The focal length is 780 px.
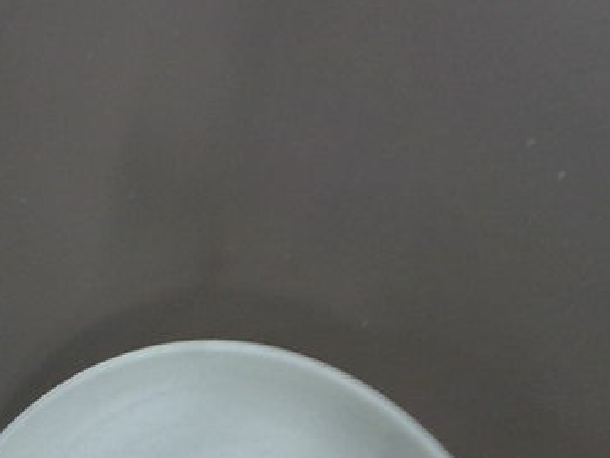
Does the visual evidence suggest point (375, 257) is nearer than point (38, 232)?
Yes

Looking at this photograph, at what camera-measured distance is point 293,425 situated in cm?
26.0

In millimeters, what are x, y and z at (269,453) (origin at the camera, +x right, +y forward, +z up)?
(-12, 264, -74)

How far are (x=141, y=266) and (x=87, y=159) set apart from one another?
0.046 m

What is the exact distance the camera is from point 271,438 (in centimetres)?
26.4

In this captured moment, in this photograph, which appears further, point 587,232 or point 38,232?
point 38,232

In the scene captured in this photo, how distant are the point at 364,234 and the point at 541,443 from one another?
87mm

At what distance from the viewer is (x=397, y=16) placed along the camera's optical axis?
0.272m

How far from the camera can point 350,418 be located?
0.248 meters

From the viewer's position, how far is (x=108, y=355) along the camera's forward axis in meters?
0.285

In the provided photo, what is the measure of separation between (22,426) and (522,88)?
200mm

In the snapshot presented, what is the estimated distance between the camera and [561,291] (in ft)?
0.826

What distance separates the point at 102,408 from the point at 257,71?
128mm

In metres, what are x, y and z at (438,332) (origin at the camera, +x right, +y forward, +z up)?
(0.044, 0.259, -0.034)

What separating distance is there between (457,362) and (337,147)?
0.083 metres

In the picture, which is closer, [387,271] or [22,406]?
[387,271]

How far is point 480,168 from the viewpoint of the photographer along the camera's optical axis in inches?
10.27

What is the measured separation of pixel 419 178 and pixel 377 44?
0.050 meters

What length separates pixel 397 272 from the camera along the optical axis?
264 millimetres

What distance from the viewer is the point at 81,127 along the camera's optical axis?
0.296 metres

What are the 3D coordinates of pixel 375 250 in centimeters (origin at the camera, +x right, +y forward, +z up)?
(2.4, 26.6, -0.7)
